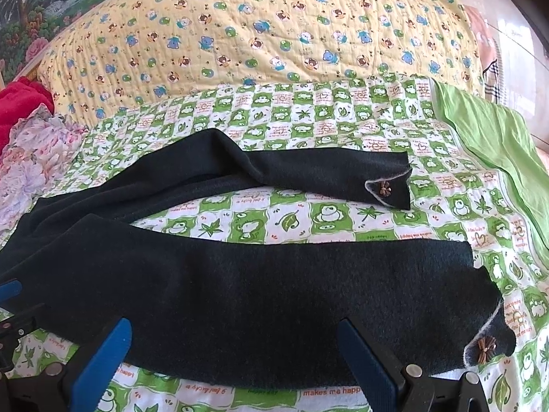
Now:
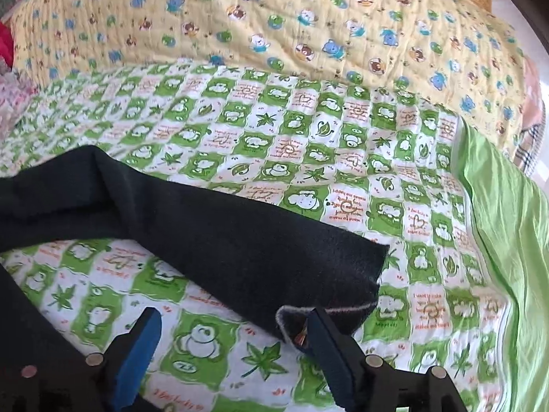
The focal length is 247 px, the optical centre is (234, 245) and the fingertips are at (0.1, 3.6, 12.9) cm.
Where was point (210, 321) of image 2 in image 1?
[330, 203]
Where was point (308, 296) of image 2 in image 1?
[376, 177]
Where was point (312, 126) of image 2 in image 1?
[335, 112]
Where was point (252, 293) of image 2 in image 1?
[347, 183]
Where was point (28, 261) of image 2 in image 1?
[160, 221]
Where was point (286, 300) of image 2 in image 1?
[366, 180]
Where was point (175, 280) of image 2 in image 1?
[296, 195]
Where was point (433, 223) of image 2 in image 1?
[432, 146]
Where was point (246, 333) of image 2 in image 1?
[352, 205]
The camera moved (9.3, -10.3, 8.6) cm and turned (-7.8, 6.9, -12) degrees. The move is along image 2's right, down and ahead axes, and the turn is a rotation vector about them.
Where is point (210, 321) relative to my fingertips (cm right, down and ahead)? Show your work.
In image 1: (330, 203)
Lens distortion: small
Without the rotation = (330, 203) rotated by (7.8, -6.9, 12) degrees = (309, 188)
Disparity in y = 188 - 321 = -133 px
Pixels from centre = 188 - 245 = -57 px
Depth = (focal length * move down - pixels from centre * move ahead) / disparity = (247 * (-10.3) - (-57) * 8.6) / (-133) = (-2544.1 - (-490.2)) / (-133) = -2053.9 / (-133) = 15.4 cm
Right of the camera: about -1.6 cm
Down from the camera: about 4.9 cm
From the fingertips = (right, down, depth) - fingertips = (-1.6, 4.9, 15.4) - (0.1, 3.6, 12.9) = (-1.7, 1.3, 2.5) cm
Would the fingertips close on that exact spot? no
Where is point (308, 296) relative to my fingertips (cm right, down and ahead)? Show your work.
In image 1: (376, 177)
Lens distortion: too large to triangulate
Estimated depth: about 13.8 cm
Right of the camera: about 4.3 cm
Down from the camera: about 3.0 cm
From the fingertips = (right, down, depth) - fingertips = (4.3, 3.0, 13.8) - (0.1, 3.6, 12.9) = (4.2, -0.6, 0.9) cm
Would the fingertips close on that exact spot? maybe
